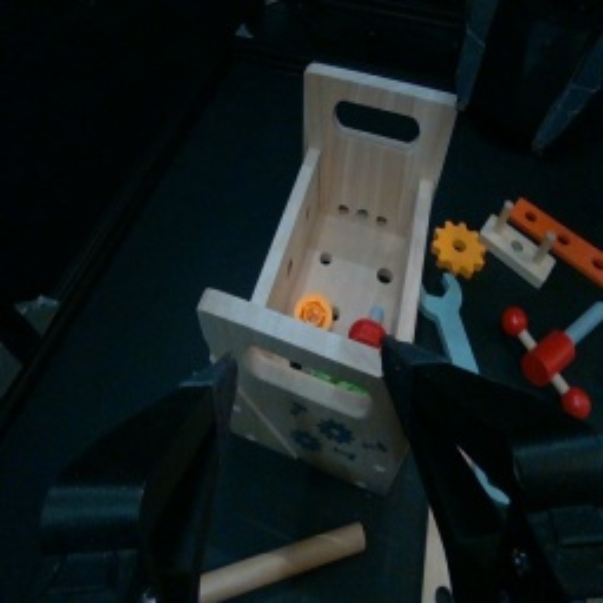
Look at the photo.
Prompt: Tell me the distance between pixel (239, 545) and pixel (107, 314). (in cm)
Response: 16 centimeters

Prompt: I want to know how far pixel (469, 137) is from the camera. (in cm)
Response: 36 centimeters

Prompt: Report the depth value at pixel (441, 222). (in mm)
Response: 315 millimeters

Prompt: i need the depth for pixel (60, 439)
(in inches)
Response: 9 inches

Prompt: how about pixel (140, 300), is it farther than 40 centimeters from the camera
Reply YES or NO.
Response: NO

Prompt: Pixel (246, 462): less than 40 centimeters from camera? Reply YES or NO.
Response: YES

